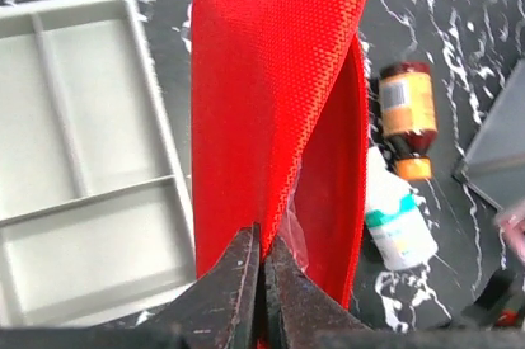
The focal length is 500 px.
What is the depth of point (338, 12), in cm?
11.6
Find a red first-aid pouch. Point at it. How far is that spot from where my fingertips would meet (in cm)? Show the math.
Where the fingertips would meet: at (261, 240), depth ≈ 14.9 cm
Red first-aid pouch: at (279, 69), depth ≈ 12.7 cm
Forward = object depth - fingertip depth = 12.7 - 14.9 = -2.2 cm
Right of the fingertips ≈ 0.5 cm
Down from the fingertips ≈ -4.6 cm
Total distance = √(forward² + right² + down²) = √((-2.2)² + 0.5² + (-4.6)²) = 5.1 cm
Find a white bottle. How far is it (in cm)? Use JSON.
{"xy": [399, 231], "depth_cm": 39.7}
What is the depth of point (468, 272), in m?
0.46
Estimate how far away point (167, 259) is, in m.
0.39
